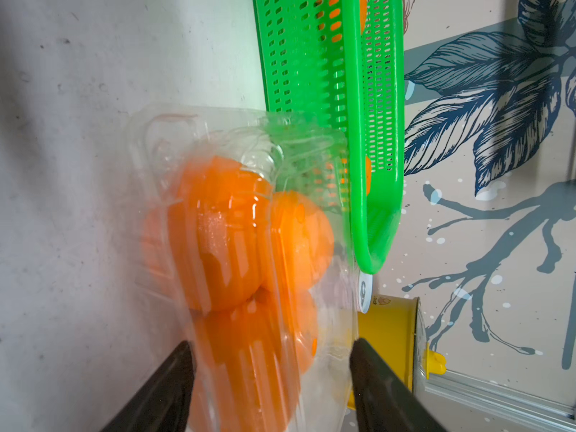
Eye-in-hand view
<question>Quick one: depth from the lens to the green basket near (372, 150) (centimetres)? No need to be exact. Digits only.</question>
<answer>40</answer>
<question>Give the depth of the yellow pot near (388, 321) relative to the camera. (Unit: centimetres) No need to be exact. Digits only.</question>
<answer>37</answer>
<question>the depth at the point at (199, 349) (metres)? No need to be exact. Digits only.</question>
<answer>0.10</answer>
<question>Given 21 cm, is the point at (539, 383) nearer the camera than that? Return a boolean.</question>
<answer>false</answer>
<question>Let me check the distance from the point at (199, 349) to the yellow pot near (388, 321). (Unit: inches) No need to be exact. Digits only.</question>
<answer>13</answer>
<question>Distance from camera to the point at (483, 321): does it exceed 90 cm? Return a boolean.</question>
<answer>false</answer>
